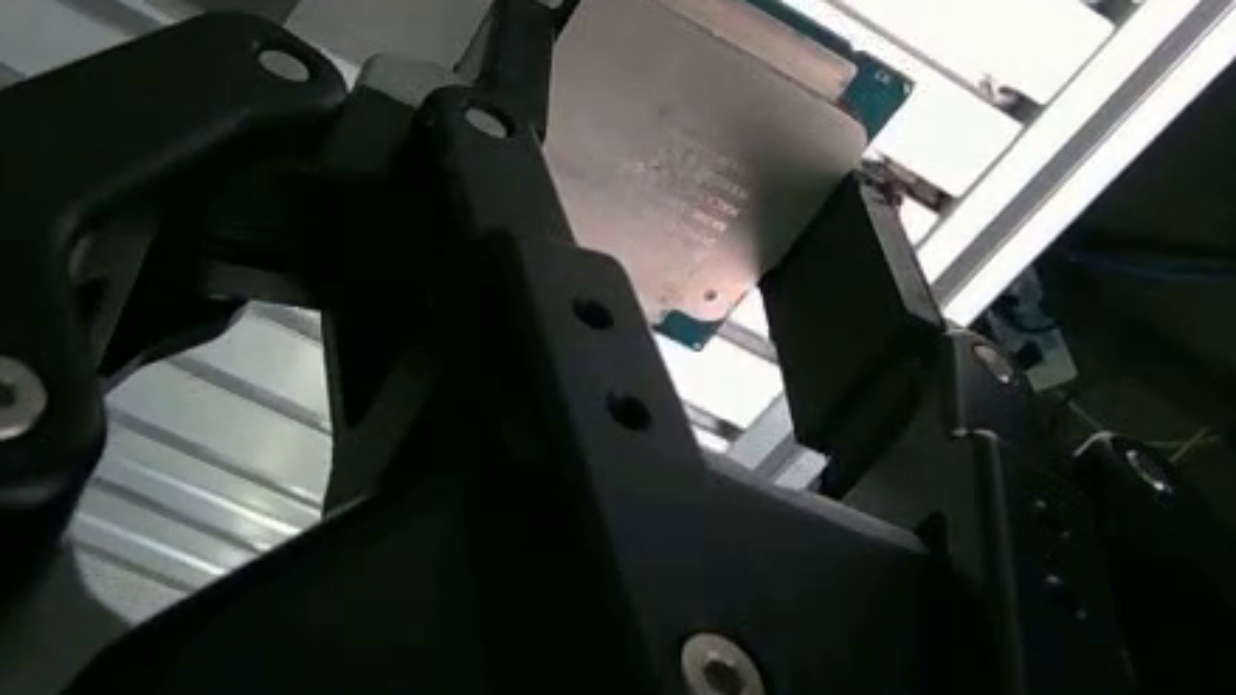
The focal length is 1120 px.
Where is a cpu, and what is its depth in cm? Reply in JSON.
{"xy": [699, 153], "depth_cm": 14.5}
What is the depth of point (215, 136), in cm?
9.1
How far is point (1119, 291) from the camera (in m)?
1.332
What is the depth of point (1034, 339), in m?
1.349
